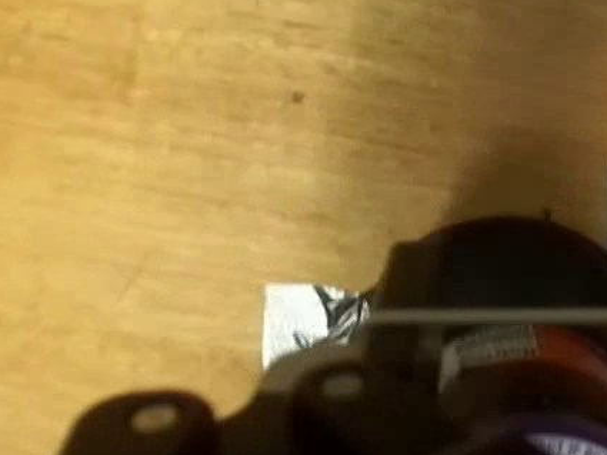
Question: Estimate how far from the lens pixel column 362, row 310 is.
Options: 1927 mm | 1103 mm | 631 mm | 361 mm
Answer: 361 mm

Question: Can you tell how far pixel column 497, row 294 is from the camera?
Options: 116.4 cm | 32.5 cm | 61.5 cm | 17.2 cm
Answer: 32.5 cm

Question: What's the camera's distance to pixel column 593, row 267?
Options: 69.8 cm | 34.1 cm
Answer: 34.1 cm

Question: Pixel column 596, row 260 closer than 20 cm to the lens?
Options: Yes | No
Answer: No

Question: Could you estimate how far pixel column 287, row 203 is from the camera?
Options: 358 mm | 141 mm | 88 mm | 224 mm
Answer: 358 mm

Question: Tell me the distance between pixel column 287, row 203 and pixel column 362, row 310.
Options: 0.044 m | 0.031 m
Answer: 0.044 m

